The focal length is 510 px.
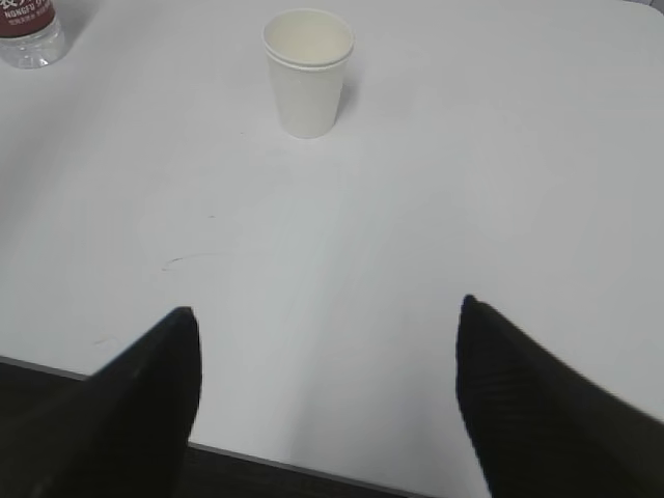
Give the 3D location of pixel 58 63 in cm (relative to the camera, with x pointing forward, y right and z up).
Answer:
(50.2, -26.9, 16.3)

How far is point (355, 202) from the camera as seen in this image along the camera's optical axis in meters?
0.429

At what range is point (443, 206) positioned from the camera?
432mm

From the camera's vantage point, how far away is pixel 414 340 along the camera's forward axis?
36.0cm

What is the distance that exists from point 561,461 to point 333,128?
1.392 feet

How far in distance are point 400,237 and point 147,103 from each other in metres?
0.269

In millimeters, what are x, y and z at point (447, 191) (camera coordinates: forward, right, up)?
(442, 98, 34)

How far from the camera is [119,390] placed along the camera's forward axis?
0.081 m

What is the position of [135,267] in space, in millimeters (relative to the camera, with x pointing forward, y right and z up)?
(380, -148, -27)

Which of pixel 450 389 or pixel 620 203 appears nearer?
pixel 450 389

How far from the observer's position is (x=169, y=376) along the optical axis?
0.099 m

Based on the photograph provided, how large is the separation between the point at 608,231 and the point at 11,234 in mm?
474

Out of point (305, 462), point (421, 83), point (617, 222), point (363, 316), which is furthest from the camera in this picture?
point (421, 83)

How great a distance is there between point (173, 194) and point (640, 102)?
472 millimetres

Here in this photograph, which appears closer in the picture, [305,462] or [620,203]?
[305,462]

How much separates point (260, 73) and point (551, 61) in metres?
0.314

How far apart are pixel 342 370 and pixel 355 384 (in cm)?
1.2

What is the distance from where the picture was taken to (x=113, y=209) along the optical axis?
0.408 m

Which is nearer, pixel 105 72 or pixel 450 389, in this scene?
pixel 450 389

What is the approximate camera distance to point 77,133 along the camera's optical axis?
0.452 meters

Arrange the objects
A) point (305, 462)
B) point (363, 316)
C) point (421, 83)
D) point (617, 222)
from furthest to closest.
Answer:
point (421, 83) → point (617, 222) → point (363, 316) → point (305, 462)

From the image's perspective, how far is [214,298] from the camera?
369 millimetres

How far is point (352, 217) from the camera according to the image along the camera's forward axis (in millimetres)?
419
